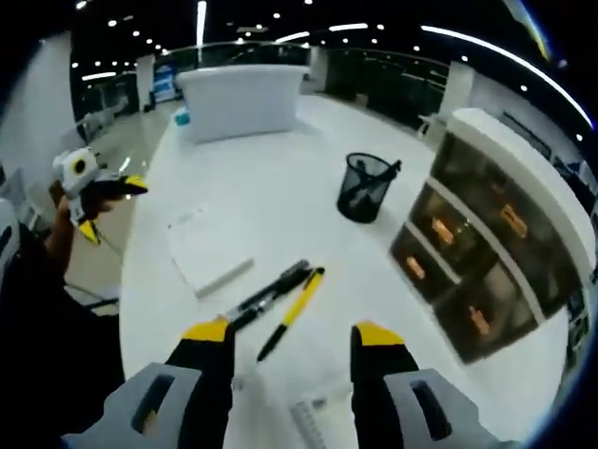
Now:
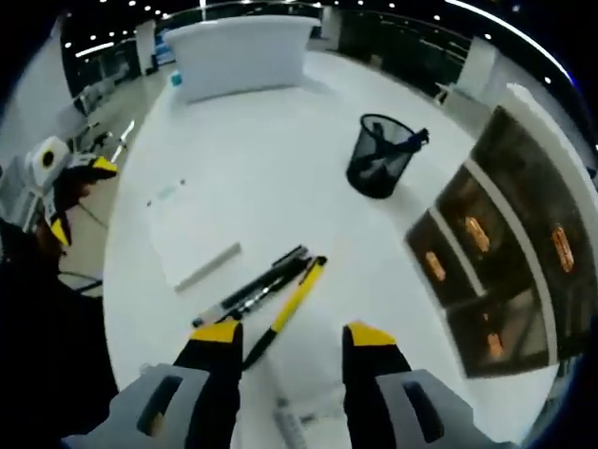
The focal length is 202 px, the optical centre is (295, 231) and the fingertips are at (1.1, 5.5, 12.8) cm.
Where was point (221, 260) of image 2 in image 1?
[236, 271]
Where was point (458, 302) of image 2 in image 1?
[441, 294]
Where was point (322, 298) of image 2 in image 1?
[323, 300]
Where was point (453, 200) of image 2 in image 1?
[421, 211]
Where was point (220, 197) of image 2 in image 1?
[232, 223]
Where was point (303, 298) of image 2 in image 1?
[308, 300]
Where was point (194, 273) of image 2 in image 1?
[213, 282]
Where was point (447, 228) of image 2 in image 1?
[421, 235]
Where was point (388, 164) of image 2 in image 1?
[371, 192]
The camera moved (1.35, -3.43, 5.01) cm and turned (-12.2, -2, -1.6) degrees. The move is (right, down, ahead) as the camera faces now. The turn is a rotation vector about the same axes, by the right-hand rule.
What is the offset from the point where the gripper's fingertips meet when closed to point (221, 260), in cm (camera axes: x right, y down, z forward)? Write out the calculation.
Match in image 1: (236, 271)
Lens distortion: small
Corrected for the turn = (236, 271) rotated by (12.2, 2, 1.6) degrees = (244, 226)
Parallax in y = 226 - 260 = -34 px
Pixels from centre = 226 - 231 = -5 px
Depth = (focal length × move down - pixels from centre × move ahead) / parallax = (202 × (-3.43) - (-5) × 5.01) / (-34) = (-692.86 - (-25.05)) / (-34) = -667.81 / (-34) = 19.6 cm
Right of the camera ≈ -7.6 cm
Down from the camera ≈ 2.9 cm
From the fingertips = (right, down, depth) - fingertips = (-7.6, 2.9, 19.6) - (1.1, 5.5, 12.8) = (-8.7, -2.6, 6.8) cm
If I closed now, would that point be between the fingertips? no
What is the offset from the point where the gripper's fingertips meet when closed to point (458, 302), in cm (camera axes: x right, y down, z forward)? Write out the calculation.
Match in image 1: (441, 294)
Lens distortion: too large to triangulate
Depth by eye ≈ 15.6 cm
Right of the camera ≈ 17.8 cm
Down from the camera ≈ 7.7 cm
From the fingertips = (right, down, depth) - fingertips = (17.8, 7.7, 15.6) - (1.1, 5.5, 12.8) = (16.7, 2.2, 2.8) cm
If I closed now, would that point be between the fingertips? no
